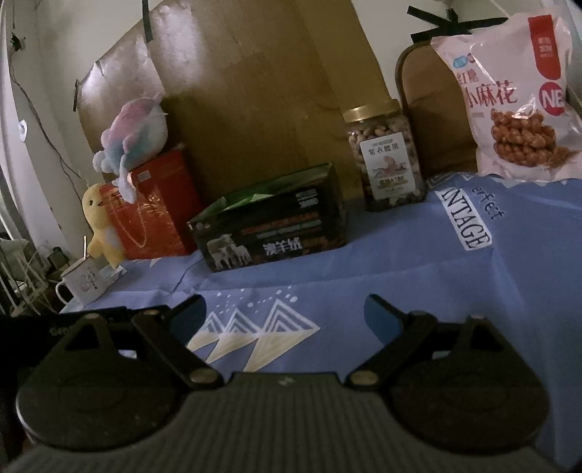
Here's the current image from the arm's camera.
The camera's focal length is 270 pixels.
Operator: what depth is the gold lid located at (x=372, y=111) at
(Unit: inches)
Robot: 13 inches
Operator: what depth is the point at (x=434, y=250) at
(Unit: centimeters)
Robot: 24 centimeters
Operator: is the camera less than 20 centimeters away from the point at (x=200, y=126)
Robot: No
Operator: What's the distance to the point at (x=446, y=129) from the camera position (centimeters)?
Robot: 36 centimeters
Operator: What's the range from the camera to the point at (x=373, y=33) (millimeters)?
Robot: 341 millimeters
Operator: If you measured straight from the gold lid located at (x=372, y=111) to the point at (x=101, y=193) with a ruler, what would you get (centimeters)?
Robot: 58 centimeters
